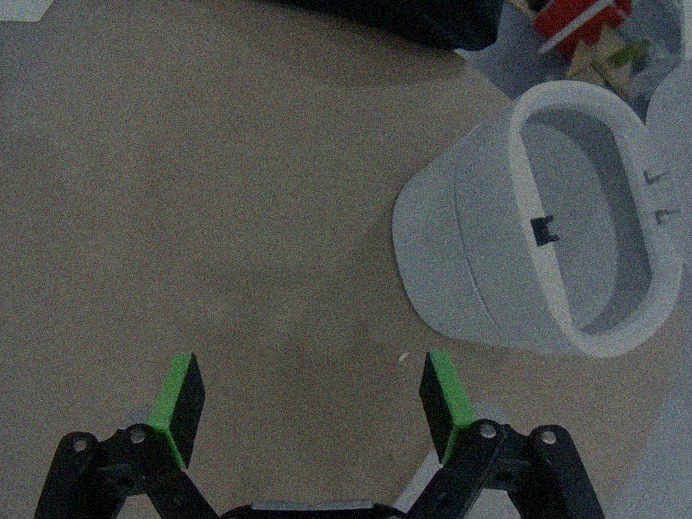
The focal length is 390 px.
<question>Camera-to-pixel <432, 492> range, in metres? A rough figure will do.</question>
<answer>About 0.08 m.</answer>
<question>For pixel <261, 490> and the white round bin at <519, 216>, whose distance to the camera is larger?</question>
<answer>Pixel <261, 490>.</answer>
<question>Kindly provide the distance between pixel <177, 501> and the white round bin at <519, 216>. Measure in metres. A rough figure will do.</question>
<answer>About 0.15 m.</answer>
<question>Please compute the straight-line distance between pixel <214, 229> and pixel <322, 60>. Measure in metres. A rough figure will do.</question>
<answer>About 0.15 m.</answer>
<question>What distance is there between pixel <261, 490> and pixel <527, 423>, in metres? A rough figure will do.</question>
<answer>About 0.21 m.</answer>
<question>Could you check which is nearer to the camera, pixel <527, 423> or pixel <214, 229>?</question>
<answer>Pixel <214, 229>.</answer>
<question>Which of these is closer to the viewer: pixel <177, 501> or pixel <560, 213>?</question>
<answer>Pixel <177, 501>.</answer>
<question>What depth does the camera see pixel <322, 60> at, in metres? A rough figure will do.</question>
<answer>About 0.27 m.</answer>
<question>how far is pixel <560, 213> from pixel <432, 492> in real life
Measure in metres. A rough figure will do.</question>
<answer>About 0.24 m.</answer>
